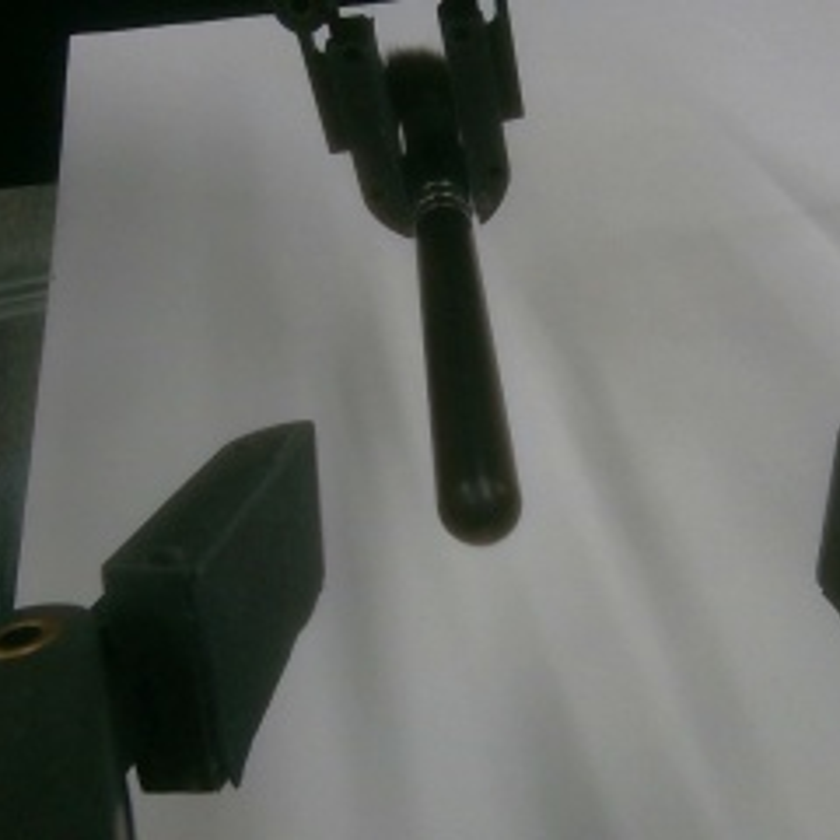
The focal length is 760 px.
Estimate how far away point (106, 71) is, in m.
0.37
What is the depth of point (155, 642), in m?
0.07
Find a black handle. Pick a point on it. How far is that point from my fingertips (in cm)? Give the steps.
Where the fingertips would meet: pixel (563, 464), depth ≈ 11.2 cm
Black handle: pixel (470, 446), depth ≈ 10.7 cm
Ahead = object depth - fingertip depth = 10.7 - 11.2 = -0.5 cm
Right of the fingertips ≈ -1.3 cm
Down from the fingertips ≈ -0.3 cm
Total distance = sqrt(ahead^2 + right^2 + down^2) = sqrt((-0.5)^2 + (-1.3)^2 + (-0.3)^2) = 1.4 cm
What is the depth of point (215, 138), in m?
0.33
